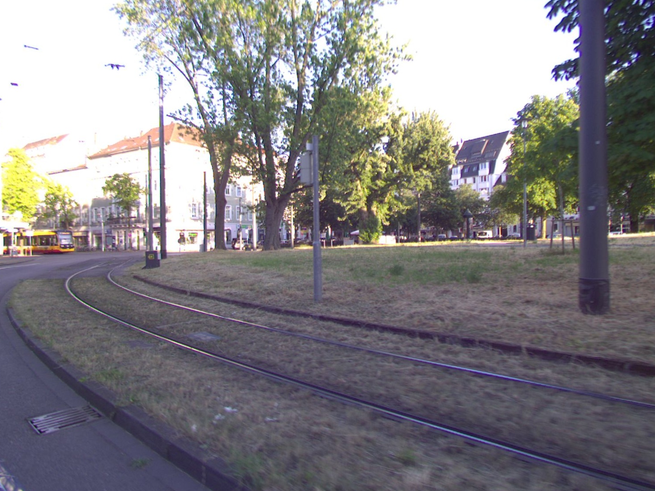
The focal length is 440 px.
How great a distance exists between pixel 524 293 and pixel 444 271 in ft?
13.4

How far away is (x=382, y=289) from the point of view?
9.58m

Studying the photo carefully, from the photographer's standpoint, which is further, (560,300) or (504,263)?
(504,263)

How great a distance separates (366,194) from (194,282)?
130 feet

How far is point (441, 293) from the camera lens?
28.1ft

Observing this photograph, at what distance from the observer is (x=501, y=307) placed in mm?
6874

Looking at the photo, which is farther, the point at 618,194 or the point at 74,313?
the point at 618,194

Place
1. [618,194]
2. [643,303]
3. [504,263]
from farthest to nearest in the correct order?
1. [618,194]
2. [504,263]
3. [643,303]

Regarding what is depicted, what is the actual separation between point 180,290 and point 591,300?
970 centimetres

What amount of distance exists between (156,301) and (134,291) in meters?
3.16

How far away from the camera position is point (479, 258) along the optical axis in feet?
49.6

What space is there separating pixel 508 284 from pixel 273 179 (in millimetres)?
17074

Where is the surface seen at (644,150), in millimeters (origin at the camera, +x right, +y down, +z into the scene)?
(4578, -1327, 6278)

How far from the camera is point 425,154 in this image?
47629mm

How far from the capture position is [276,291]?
32.9 feet

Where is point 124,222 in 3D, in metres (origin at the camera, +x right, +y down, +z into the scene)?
(-35.58, -3.89, 78.55)

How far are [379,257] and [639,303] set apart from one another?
465 inches

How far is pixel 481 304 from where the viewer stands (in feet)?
23.9

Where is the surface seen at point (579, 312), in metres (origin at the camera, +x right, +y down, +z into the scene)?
(3.63, 0.93, 6.34)

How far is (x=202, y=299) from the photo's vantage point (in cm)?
1092

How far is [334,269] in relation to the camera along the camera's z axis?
48.7 ft

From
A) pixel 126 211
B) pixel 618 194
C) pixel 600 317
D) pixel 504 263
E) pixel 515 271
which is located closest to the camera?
pixel 600 317

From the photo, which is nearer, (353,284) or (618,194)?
(353,284)
